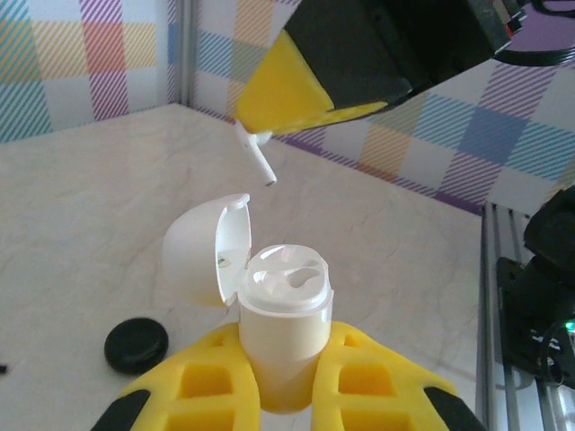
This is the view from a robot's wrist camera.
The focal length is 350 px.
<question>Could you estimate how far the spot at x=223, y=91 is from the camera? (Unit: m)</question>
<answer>0.858</answer>
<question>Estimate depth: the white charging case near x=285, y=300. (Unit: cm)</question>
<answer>6.9</answer>
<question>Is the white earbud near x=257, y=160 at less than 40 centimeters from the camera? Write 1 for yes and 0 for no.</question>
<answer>1</answer>
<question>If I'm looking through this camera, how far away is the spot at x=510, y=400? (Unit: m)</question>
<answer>0.321</answer>
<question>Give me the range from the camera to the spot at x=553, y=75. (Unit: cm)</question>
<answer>57.1</answer>
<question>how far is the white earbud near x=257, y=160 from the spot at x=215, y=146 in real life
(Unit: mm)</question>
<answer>547</answer>
